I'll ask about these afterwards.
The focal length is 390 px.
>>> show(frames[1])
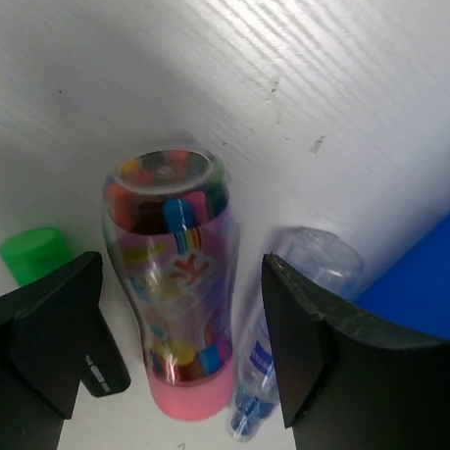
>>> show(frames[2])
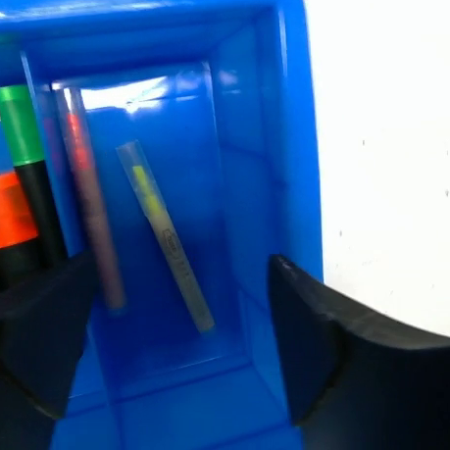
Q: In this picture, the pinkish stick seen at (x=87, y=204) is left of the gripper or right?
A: Left
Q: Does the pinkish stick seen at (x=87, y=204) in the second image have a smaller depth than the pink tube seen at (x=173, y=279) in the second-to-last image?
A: No
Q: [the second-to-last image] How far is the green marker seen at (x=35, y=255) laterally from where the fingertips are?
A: Left by 2.3in
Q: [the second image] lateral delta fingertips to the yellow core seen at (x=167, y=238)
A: Left by 0.4in
